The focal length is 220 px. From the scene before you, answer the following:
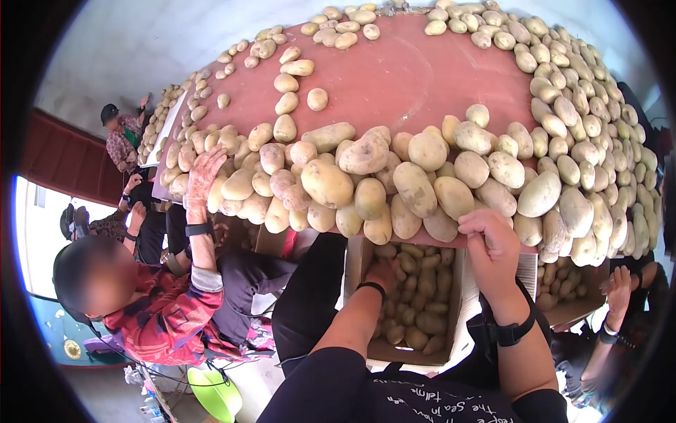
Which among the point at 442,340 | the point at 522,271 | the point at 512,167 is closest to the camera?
the point at 512,167

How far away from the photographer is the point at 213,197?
0.396 metres

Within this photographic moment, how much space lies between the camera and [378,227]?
36.4cm

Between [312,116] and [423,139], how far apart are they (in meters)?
0.303

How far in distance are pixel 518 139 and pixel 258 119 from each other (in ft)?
2.152

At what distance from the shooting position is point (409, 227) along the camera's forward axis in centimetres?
34.6

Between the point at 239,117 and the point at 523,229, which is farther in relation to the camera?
the point at 239,117

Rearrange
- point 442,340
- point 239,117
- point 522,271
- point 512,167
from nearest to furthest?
point 512,167, point 522,271, point 442,340, point 239,117

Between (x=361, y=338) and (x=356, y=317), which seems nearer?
(x=361, y=338)

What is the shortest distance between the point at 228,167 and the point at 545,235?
706 mm

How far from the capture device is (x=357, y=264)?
57.3cm

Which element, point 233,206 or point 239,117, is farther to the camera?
point 239,117

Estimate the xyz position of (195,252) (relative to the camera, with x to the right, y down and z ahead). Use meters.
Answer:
(-0.348, 0.103, 0.391)

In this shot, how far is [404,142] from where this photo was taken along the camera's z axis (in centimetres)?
36.9

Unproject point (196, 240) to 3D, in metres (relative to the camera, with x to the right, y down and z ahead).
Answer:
(-0.342, 0.075, 0.391)

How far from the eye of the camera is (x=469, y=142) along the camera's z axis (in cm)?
29.6

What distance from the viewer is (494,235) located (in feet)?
0.703

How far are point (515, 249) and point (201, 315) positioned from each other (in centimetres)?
60.6

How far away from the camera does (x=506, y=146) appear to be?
11.24 inches

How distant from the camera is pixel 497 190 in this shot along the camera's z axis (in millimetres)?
280

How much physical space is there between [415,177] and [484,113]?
0.676 ft

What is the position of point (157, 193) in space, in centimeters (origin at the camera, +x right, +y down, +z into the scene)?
(-92.8, -6.5, 73.8)

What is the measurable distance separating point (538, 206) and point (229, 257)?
25.28 inches
